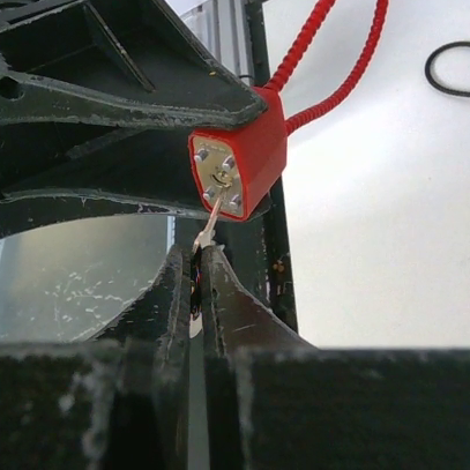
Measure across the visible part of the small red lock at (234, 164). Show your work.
Physical span ≈ 3.5 cm
Edges: (199, 190), (286, 128)
Span in the image = √((286 - 199)² + (190 - 128)²) = 107 px
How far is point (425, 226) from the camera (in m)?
0.454
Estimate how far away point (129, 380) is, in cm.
3.9
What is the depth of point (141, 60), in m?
0.176
